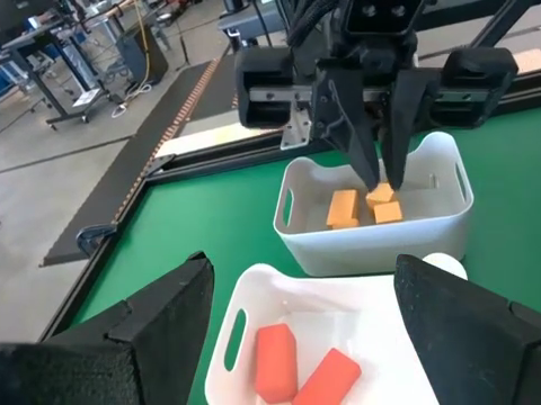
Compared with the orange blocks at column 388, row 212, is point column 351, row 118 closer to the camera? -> yep
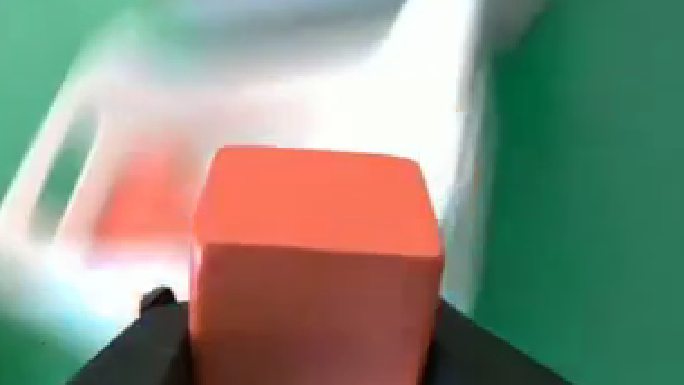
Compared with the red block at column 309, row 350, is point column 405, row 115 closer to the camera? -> nope
